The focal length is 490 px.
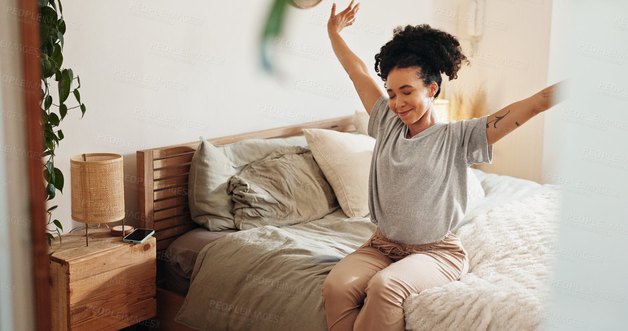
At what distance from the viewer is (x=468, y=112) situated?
3.97 metres

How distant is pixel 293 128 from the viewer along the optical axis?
2752mm

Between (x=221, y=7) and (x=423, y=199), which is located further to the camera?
(x=221, y=7)

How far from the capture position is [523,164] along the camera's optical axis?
3.85 metres

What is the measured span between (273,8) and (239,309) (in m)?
1.64

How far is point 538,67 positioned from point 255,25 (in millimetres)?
2319

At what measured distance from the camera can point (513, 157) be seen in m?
3.90

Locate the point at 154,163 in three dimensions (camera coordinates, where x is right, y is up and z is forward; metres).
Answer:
(-0.68, 0.01, 2.06)

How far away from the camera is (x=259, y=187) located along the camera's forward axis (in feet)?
7.23

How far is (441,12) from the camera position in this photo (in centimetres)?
389

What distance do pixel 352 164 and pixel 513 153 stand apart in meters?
2.06

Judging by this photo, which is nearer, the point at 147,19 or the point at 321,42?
the point at 147,19

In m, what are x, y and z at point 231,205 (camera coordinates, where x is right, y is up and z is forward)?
(-0.37, -0.18, 2.18)

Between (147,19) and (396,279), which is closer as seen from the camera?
(396,279)

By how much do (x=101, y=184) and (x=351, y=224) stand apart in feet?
3.43

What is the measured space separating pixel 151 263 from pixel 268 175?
668mm

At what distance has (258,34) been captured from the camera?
2572 mm

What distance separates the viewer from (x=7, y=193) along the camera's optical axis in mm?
466

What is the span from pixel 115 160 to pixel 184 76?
0.67 meters

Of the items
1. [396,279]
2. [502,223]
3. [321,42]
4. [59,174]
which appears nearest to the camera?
[396,279]

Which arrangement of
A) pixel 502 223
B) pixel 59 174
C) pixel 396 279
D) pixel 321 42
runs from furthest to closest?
pixel 321 42 > pixel 502 223 > pixel 59 174 > pixel 396 279

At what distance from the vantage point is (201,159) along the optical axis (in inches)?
84.4

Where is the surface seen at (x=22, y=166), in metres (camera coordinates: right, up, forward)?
(-0.27, 0.00, 0.45)
